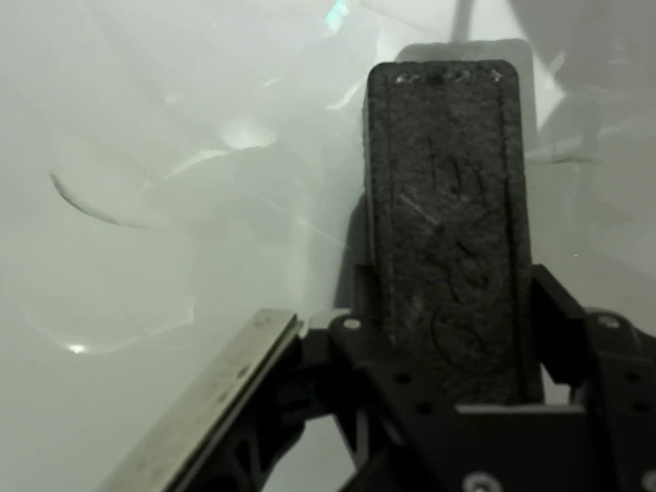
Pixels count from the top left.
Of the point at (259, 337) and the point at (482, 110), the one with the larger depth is the point at (482, 110).
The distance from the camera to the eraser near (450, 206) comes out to 16.3 centimetres.
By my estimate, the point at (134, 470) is 8.2 centimetres from the camera.
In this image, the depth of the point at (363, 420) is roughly 10.3 centimetres.
